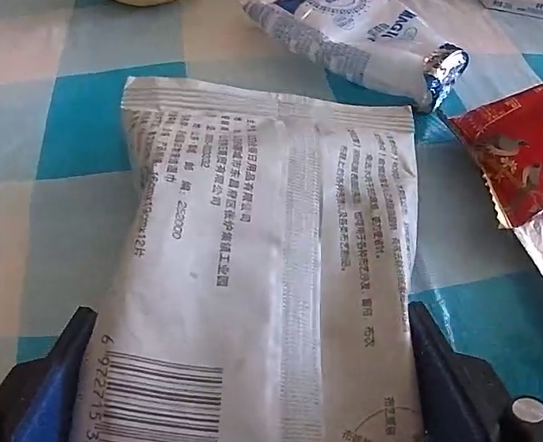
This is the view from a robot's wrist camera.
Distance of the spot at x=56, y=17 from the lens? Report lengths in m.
0.209
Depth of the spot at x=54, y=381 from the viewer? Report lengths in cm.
8.3
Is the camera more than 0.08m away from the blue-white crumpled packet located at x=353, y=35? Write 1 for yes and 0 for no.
1
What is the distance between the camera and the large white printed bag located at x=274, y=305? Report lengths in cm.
10.6
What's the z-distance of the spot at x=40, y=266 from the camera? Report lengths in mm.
134
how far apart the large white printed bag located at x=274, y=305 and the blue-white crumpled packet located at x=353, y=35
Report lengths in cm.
11.8
